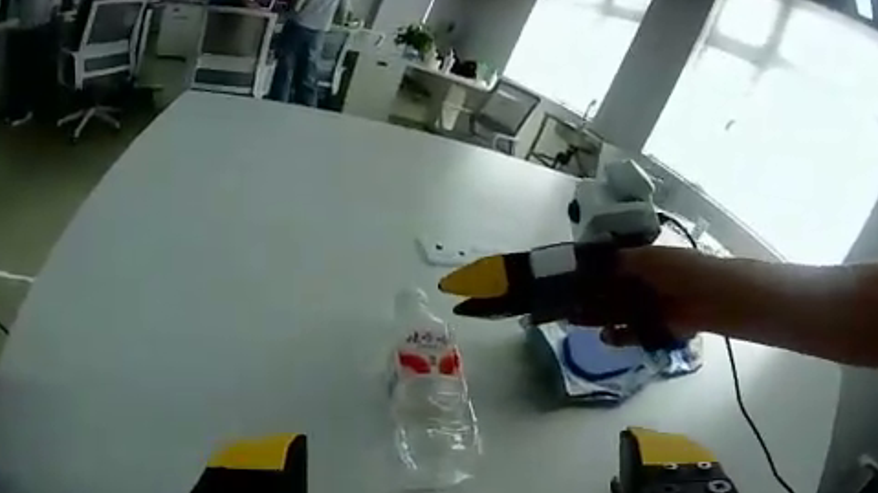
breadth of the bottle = 55 mm.
